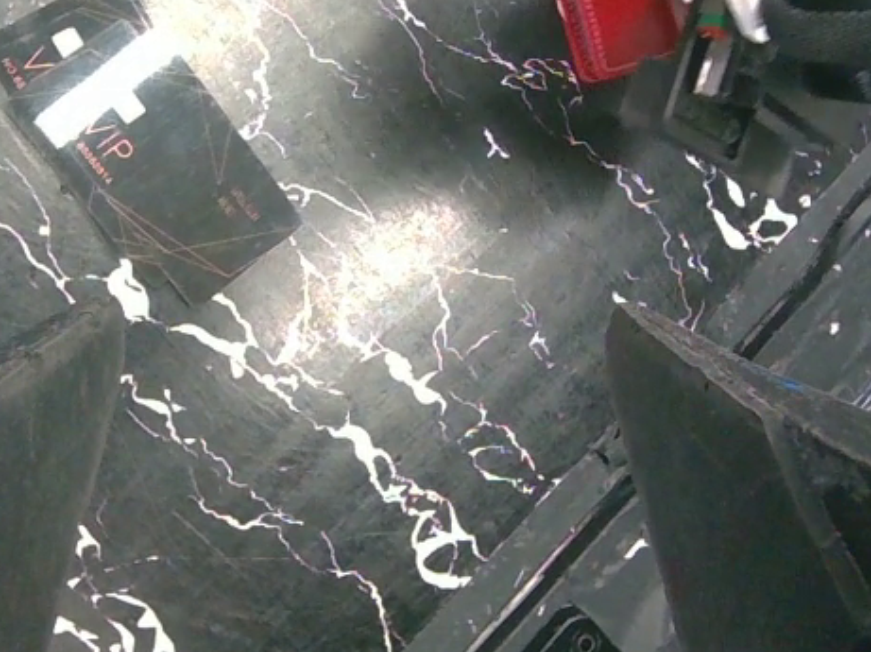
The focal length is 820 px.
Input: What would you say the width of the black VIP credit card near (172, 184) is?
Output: 6.1 centimeters
